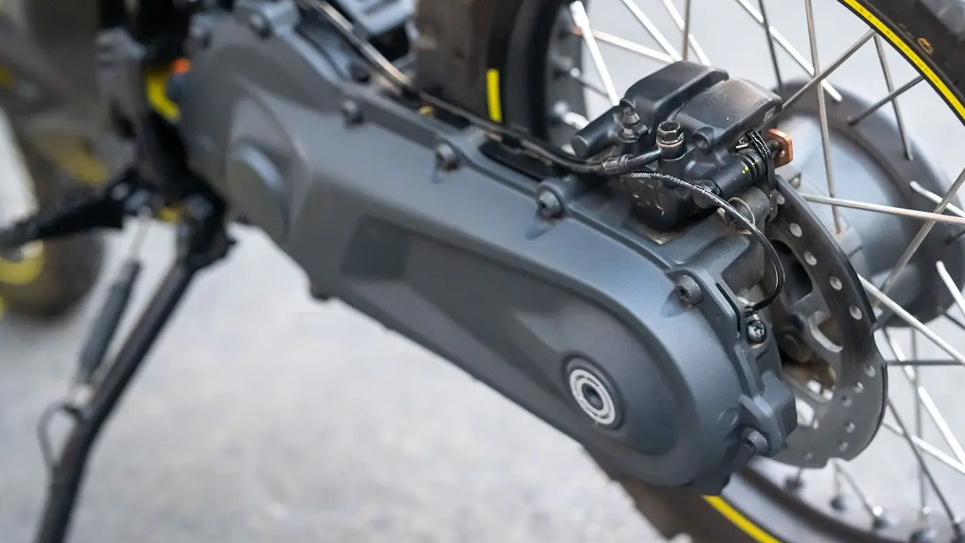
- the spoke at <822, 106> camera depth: 106 cm
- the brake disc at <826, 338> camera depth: 106 cm
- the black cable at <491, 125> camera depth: 110 cm
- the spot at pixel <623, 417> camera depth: 103 cm
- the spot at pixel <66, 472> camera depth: 139 cm
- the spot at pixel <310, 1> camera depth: 119 cm
